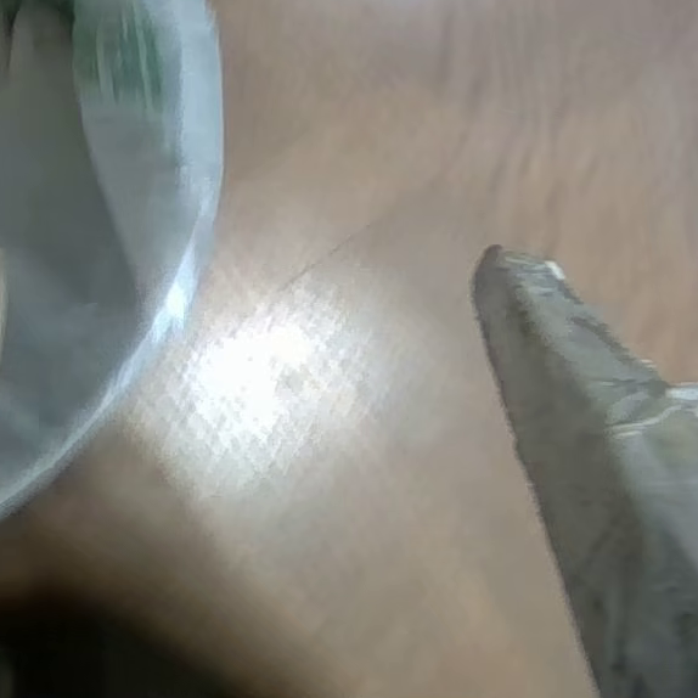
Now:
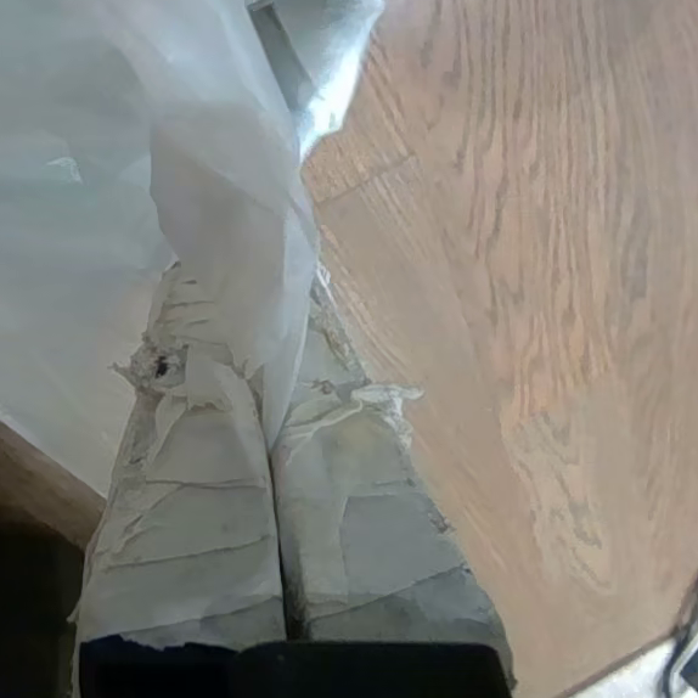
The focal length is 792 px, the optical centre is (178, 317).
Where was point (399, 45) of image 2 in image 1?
[414, 60]
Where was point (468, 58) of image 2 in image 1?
[497, 62]
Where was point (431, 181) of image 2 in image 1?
[470, 201]
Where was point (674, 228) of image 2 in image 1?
out of view
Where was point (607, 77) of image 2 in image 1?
[669, 58]
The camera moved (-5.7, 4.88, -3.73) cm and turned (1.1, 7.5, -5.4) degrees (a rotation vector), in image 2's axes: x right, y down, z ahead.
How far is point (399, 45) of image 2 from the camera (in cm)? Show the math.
Match in image 1: (414, 60)
Lens distortion: small
With the camera's turn undone = (414, 60) rotated by (-1.1, -7.5, 5.4) degrees = (325, 102)
Parallax in x = 325 - 399 = -74 px
Pixels from centre = 325 - 178 = 147 px
Depth = (focal length * move right - pixels from centre * move ahead) / parallax = (792 * (-5.7) - 147 * (-3.73)) / (-74) = (-4514.4 - (-548.31)) / (-74) = -3966.09 / (-74) = 53.6 cm
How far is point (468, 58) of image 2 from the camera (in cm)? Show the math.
Match in image 1: (497, 62)
Lens distortion: small
With the camera's turn undone = (497, 62) rotated by (-1.1, -7.5, 5.4) degrees = (401, 114)
Parallax in x = 401 - 468 = -67 px
Pixels from centre = 401 - 178 = 223 px
Depth = (focal length * move right - pixels from centre * move ahead) / parallax = (792 * (-5.7) - 223 * (-3.73)) / (-67) = (-4514.4 - (-831.79)) / (-67) = -3682.61 / (-67) = 55.0 cm
